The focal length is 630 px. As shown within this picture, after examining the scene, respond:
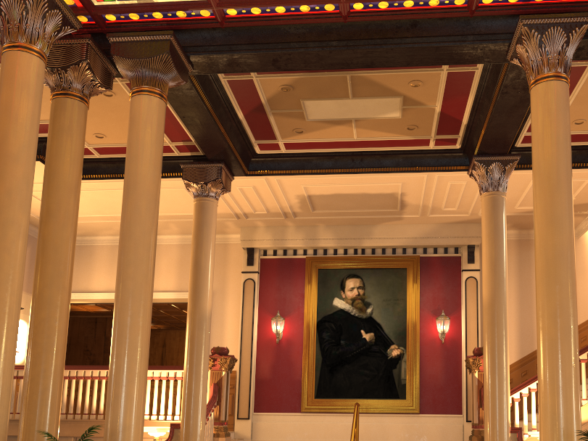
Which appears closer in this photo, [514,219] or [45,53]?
[45,53]

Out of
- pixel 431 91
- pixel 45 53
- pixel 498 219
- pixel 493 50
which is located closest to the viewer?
pixel 45 53

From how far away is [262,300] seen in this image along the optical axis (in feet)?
46.2

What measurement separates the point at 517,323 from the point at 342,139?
21.8ft

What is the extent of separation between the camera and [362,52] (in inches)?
266

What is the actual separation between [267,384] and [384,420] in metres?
2.68

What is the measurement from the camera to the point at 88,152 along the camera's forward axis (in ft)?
33.7

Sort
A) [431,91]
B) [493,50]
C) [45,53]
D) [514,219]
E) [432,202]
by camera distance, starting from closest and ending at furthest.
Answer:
[45,53] < [493,50] < [431,91] < [432,202] < [514,219]

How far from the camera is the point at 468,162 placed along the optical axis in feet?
31.6

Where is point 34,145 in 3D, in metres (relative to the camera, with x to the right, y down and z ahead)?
(-2.26, -0.63, 5.81)

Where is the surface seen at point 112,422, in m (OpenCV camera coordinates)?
(-1.63, 1.83, 5.63)

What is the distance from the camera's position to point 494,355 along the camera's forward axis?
8320mm

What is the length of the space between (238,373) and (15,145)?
8.92 m

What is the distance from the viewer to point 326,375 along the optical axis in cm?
1336

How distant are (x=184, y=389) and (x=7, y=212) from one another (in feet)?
14.0

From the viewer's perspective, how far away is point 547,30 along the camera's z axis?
6030mm

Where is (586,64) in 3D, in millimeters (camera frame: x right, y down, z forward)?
(3303, -1758, 7291)

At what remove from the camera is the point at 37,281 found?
615cm

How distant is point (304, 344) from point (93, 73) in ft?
27.3

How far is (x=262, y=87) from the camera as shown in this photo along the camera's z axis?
8.14m

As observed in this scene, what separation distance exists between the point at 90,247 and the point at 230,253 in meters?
3.39

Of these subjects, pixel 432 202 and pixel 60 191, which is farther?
pixel 432 202

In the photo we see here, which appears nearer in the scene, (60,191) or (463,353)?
(60,191)
